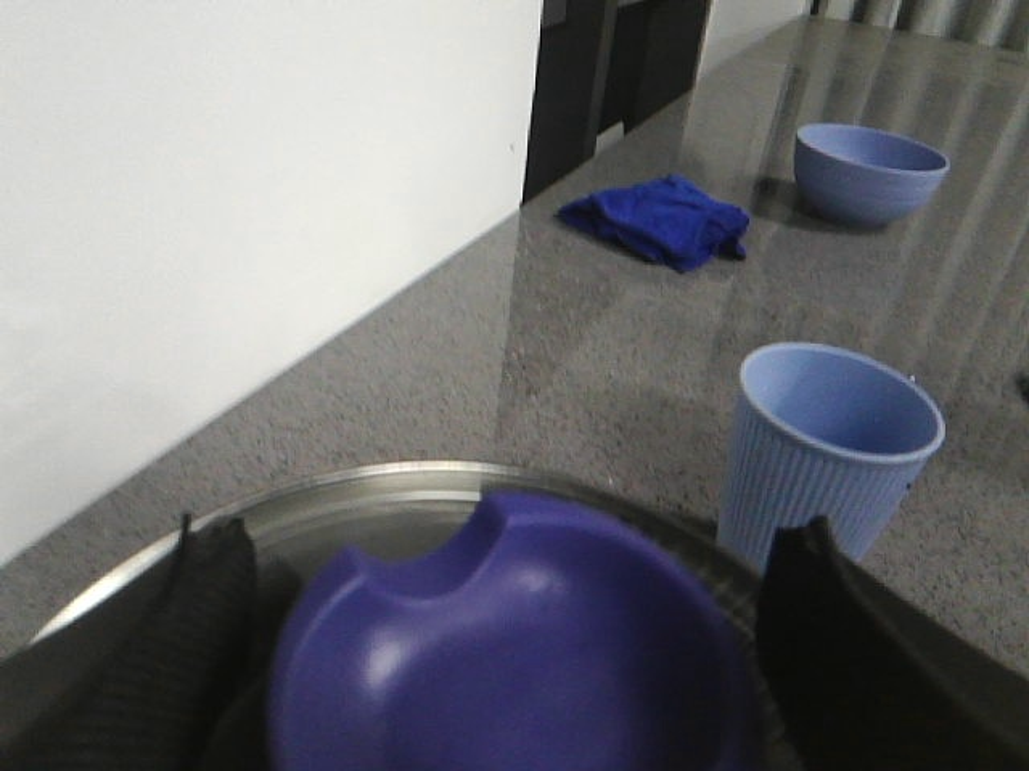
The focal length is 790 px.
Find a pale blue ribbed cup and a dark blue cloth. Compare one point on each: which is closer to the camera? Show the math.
Pale blue ribbed cup: pixel (838, 432), depth ~ 37.7 cm
Dark blue cloth: pixel (666, 220), depth ~ 70.3 cm
Depths: 37.7 < 70.3
Closer to the camera: pale blue ribbed cup
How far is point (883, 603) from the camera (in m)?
0.09
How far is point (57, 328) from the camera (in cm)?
32.9
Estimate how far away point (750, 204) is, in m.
0.84
